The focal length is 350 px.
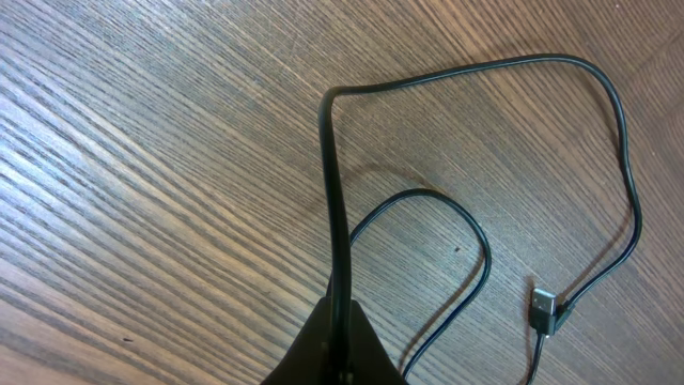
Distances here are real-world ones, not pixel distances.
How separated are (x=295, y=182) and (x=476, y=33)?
0.107 m

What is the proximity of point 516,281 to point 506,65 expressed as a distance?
0.414 ft

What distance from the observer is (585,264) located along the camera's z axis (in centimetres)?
21.6

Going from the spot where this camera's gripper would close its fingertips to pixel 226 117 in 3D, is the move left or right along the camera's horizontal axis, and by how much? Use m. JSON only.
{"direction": "left", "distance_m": 0.049}

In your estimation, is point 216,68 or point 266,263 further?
point 266,263

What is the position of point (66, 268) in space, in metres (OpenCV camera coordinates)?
(-0.126, 0.034, 0.156)

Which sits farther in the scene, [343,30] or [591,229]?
[591,229]

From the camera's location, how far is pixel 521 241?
0.655 ft

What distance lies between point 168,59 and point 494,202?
0.558 feet

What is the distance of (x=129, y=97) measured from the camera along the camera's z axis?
5.46 inches

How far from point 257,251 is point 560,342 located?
21.5 centimetres

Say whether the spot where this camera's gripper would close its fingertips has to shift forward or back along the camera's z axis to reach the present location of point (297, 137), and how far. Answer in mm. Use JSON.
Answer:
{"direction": "forward", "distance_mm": 61}

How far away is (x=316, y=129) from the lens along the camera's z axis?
157 millimetres

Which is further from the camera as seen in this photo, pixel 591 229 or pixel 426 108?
pixel 591 229

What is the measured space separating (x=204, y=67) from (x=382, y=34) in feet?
0.248

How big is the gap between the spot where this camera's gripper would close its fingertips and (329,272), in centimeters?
8.8

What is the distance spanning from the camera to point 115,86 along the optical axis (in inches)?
5.37

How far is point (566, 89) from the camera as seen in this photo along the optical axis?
0.571ft

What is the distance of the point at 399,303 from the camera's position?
198mm

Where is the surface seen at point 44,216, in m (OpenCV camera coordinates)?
(-0.128, 0.010, 0.147)

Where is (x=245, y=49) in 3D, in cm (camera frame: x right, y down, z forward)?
(-4.0, -5.9, 14.1)

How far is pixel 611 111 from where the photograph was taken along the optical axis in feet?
0.602

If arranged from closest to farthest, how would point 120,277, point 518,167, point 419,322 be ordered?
point 120,277 → point 518,167 → point 419,322

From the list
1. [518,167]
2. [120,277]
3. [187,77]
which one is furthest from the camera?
[518,167]

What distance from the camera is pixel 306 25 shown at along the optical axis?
142 millimetres

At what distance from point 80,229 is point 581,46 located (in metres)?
0.249

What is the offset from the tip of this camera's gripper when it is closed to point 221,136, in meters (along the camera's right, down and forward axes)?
(-0.052, -0.059, 0.055)
